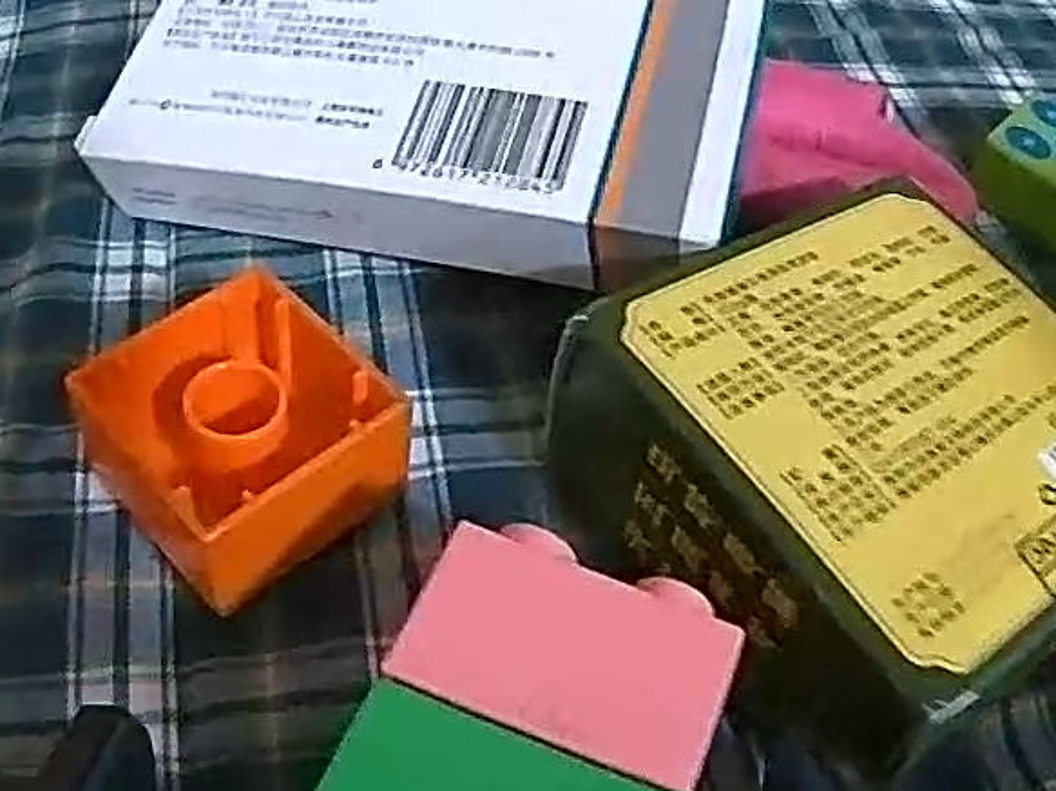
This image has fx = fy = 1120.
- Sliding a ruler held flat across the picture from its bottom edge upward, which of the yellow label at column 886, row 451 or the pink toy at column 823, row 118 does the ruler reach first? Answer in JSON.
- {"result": "the yellow label"}
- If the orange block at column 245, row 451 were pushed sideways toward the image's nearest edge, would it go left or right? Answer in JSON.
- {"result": "left"}
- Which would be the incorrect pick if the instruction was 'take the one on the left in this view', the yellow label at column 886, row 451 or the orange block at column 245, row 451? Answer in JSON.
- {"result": "the yellow label"}
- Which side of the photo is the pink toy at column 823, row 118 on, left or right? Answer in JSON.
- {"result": "right"}
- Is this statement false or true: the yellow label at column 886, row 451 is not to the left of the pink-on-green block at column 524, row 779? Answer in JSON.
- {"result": "true"}
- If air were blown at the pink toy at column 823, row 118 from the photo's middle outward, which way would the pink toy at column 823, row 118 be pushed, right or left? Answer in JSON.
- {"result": "right"}
